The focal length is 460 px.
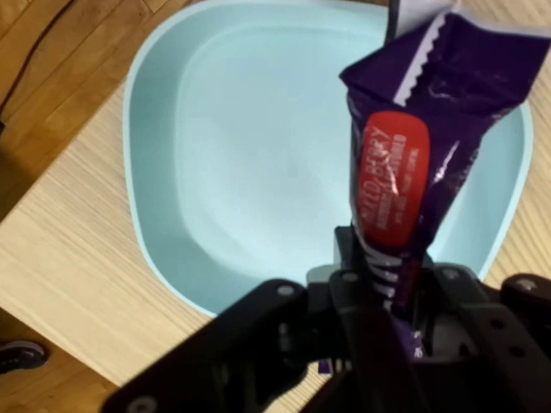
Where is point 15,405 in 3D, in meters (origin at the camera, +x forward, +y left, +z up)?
(1.820, 1.014, -0.781)

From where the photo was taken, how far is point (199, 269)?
11.15 inches

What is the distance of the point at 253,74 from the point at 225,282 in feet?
0.431

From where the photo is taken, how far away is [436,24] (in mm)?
106

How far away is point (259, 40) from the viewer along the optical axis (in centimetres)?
21.7

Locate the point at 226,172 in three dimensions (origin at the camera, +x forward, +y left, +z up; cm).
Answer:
(25.7, 2.7, 1.9)

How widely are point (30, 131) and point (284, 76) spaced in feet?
3.582

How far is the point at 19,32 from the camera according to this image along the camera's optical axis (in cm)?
100.6

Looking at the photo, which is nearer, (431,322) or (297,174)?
(431,322)

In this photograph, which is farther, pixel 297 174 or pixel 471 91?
pixel 297 174

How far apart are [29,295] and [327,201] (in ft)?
0.768

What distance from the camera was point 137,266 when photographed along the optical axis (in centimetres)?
30.6

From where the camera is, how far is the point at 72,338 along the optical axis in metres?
0.357

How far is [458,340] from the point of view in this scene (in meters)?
0.100

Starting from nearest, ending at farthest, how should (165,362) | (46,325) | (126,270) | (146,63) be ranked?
(165,362), (146,63), (126,270), (46,325)

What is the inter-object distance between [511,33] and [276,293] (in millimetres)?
83

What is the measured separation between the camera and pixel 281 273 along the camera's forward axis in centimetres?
28.5

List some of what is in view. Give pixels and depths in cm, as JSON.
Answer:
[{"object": "blue tray", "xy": [262, 137], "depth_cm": 24.2}]
